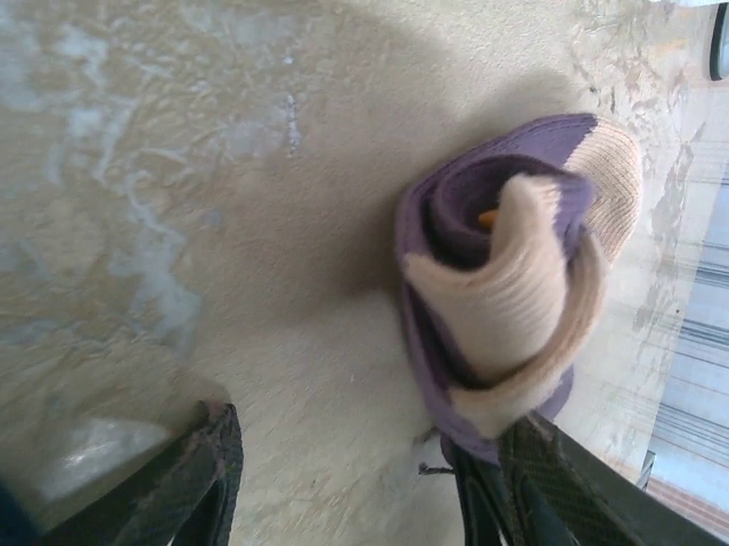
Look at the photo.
Q: Q: distance between the surface at <81, 201> and the surface at <221, 311>, in inches?
A: Approximately 1.3 in
Q: what is distance of the surface at <81, 201> to the camera
I need it in inches.
A: Approximately 2.7 in
Q: How far is the surface at <221, 311> from me, looking through this camera, in inches?
A: Approximately 3.5 in
Q: Based on this photo, what's the distance between the surface at <701, 189> and the surface at <142, 157>, in inches?
A: Approximately 18.9 in
Q: Any idea how far the surface at <198, 104> is from the surface at <252, 480>, in inches?
A: Approximately 3.3 in
